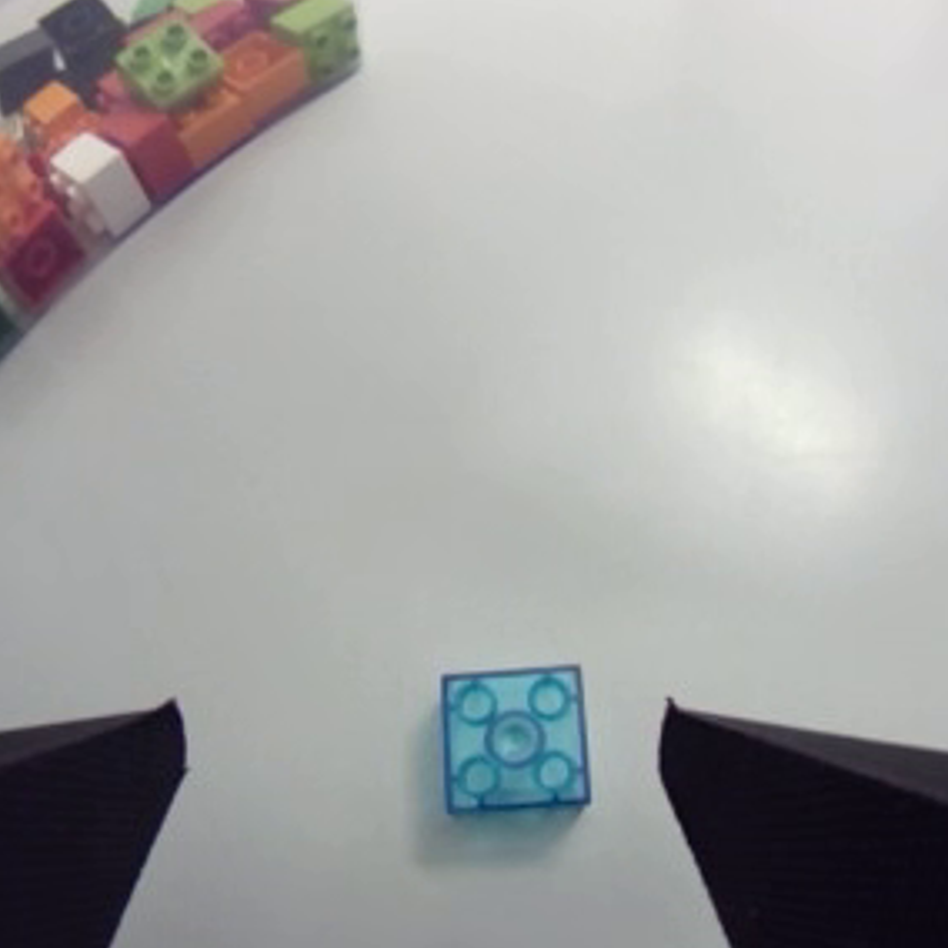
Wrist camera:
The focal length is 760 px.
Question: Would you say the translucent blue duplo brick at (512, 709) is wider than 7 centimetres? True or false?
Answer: False.

